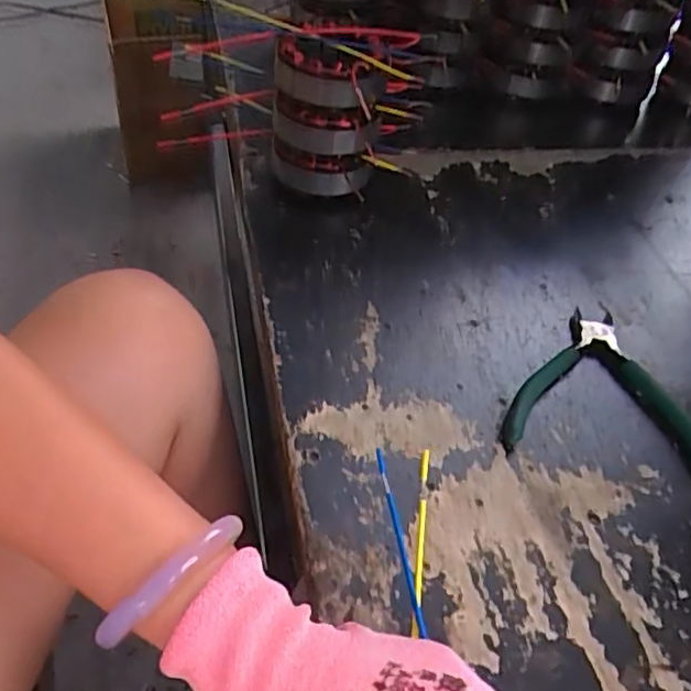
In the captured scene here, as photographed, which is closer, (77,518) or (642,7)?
(77,518)

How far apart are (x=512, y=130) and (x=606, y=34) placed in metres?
0.123

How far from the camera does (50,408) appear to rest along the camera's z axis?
28.0 cm

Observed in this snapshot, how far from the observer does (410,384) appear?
0.441 metres

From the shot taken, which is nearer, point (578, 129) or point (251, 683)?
point (251, 683)

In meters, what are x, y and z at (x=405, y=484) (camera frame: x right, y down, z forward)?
(0.035, 0.081, 0.394)

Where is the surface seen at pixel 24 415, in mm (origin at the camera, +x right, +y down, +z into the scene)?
(-134, 29, 276)

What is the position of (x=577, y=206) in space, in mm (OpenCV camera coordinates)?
(210, -127, 626)

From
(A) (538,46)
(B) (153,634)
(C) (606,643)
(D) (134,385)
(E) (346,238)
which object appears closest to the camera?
(B) (153,634)

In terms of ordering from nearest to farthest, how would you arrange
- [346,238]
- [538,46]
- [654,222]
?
1. [346,238]
2. [654,222]
3. [538,46]

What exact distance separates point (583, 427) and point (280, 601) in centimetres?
25.7

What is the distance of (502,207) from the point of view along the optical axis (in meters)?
0.606

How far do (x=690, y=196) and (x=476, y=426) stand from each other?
1.204 feet

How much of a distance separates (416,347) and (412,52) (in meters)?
0.244

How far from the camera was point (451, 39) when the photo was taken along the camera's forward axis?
69.9 centimetres

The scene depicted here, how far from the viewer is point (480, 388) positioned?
452 mm

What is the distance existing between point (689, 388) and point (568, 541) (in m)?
0.169

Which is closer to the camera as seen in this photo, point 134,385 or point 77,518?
point 77,518

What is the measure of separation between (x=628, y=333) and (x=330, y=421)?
0.786 feet

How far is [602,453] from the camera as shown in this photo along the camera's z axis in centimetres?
43.1

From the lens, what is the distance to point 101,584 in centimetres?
25.5

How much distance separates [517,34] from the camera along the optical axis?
697 mm

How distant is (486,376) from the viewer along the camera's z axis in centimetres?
45.9
